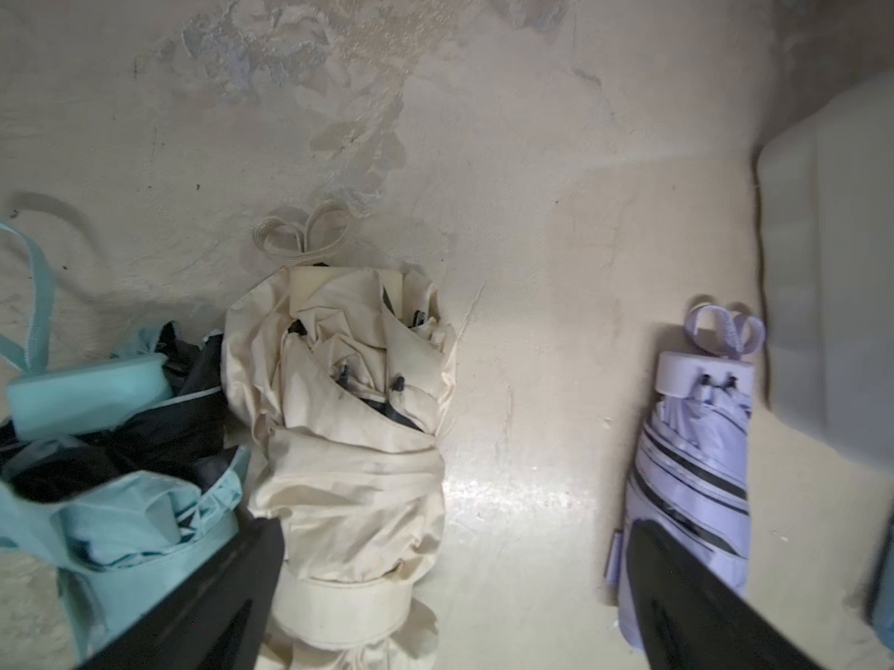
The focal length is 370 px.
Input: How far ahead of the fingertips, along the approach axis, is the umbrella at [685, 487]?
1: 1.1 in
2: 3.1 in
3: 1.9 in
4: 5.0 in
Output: 2
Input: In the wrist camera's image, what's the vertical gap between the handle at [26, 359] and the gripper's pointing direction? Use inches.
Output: 0.4 in up
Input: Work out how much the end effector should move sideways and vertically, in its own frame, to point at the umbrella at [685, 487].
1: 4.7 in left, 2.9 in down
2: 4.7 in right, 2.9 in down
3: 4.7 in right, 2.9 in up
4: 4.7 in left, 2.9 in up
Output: 2
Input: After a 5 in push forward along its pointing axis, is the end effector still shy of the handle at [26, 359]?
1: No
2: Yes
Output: 1
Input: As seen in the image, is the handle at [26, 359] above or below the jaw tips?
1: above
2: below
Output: 1
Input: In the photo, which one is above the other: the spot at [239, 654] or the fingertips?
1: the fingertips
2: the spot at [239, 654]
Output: 1
